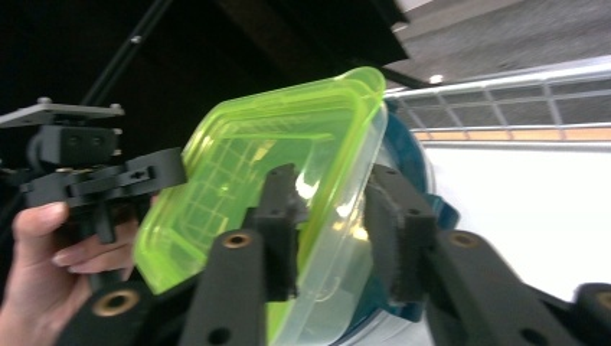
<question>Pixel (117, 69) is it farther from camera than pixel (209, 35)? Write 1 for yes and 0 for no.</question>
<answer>0</answer>
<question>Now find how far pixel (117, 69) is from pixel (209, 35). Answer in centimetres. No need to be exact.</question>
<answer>37 centimetres</answer>
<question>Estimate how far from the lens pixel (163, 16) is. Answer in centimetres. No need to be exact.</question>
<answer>105 centimetres</answer>
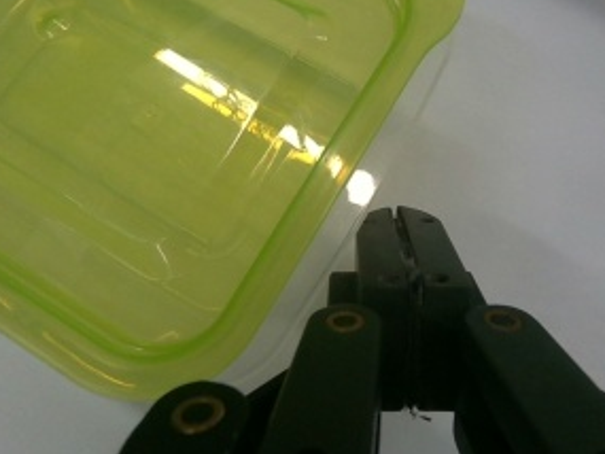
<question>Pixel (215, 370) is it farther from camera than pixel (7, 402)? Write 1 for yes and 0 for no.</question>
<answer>0</answer>
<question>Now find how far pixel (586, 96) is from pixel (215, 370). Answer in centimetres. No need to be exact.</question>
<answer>14 centimetres</answer>
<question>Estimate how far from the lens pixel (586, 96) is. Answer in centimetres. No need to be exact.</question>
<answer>14 centimetres</answer>
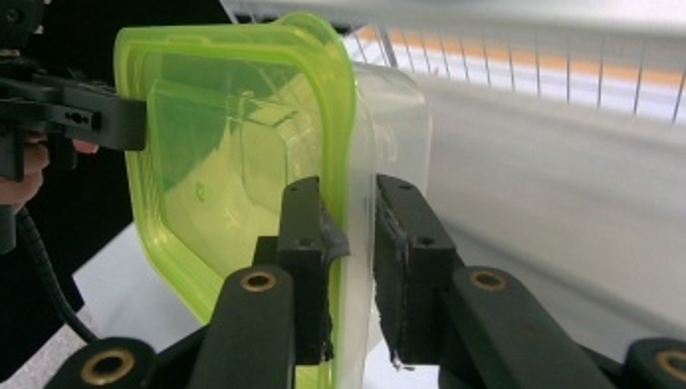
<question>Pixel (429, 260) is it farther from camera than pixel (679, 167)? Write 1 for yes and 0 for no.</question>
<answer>0</answer>
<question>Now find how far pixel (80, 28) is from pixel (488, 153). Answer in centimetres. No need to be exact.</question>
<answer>104 centimetres</answer>
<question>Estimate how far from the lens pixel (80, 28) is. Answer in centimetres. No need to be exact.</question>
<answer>99 centimetres</answer>
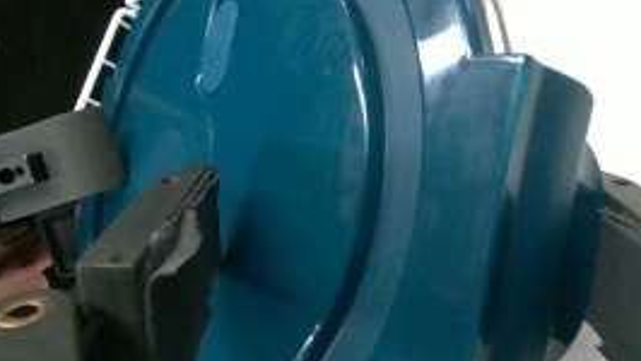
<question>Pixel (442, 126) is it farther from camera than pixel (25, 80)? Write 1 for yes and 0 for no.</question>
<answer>0</answer>
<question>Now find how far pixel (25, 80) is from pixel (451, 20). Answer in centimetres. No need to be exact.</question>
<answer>114 centimetres</answer>
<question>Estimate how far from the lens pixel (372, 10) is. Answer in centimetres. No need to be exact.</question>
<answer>9 centimetres</answer>
